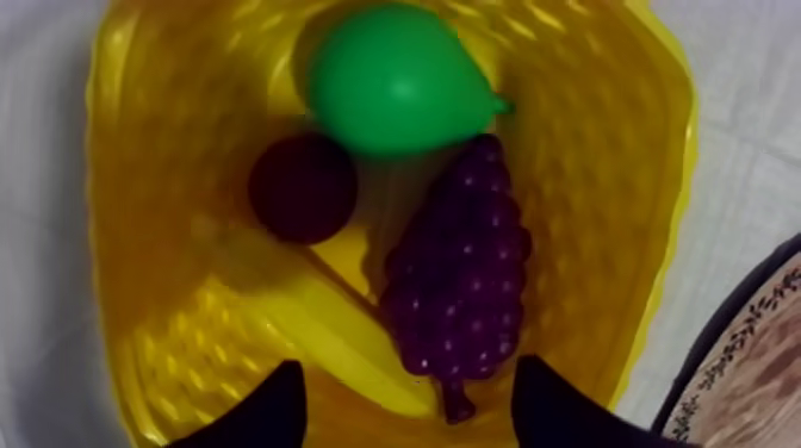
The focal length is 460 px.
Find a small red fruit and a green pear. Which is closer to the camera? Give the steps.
Small red fruit: pixel (302, 186), depth: about 21.1 cm
Green pear: pixel (393, 79), depth: about 16.9 cm
Comparison: 16.9 < 21.1
Closer to the camera: green pear
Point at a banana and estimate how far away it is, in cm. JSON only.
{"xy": [323, 330], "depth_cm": 21.8}
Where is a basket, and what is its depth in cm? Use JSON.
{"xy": [167, 143], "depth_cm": 16.6}
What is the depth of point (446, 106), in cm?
17.9
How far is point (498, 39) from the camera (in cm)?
17.7
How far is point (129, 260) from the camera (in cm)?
15.7
